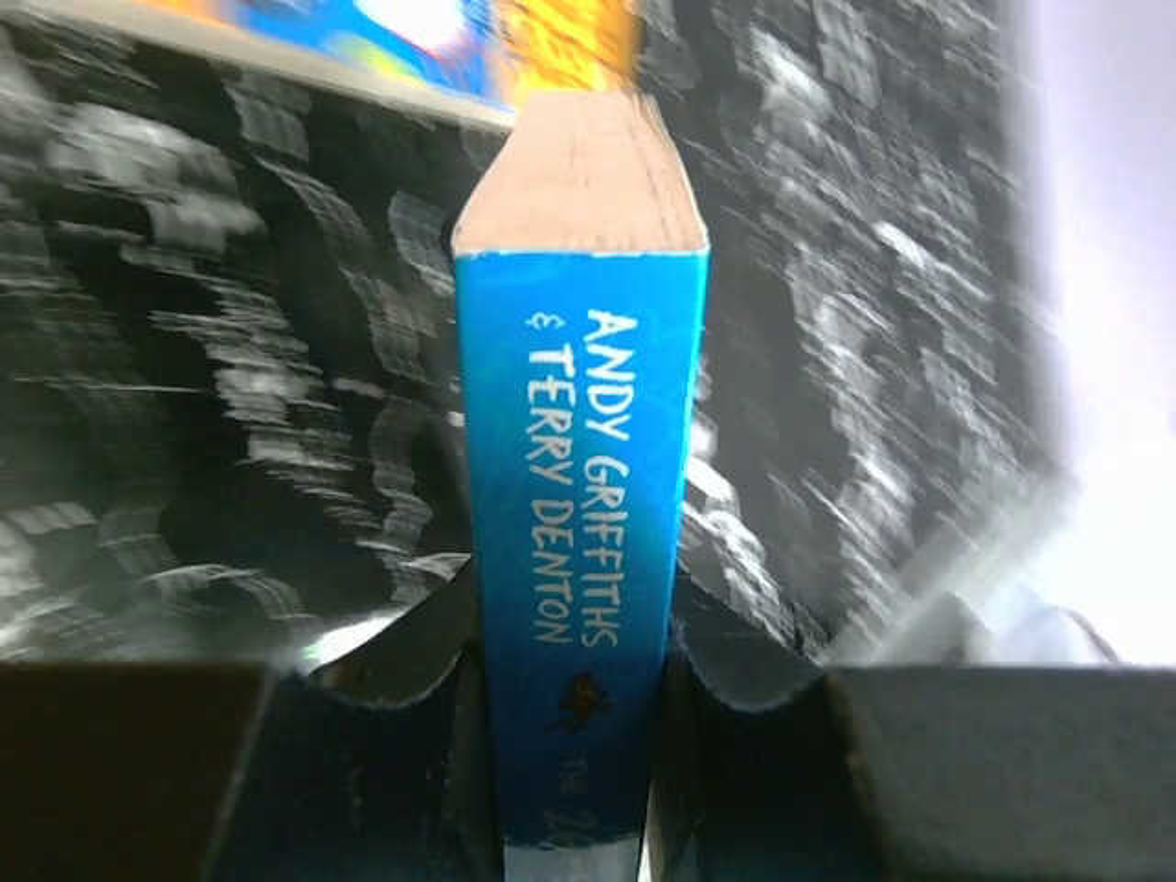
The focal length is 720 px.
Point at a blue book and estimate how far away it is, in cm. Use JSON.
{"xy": [581, 248], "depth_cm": 5.4}
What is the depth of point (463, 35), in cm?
27.4
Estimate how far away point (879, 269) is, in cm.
43.8
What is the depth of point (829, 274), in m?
0.41
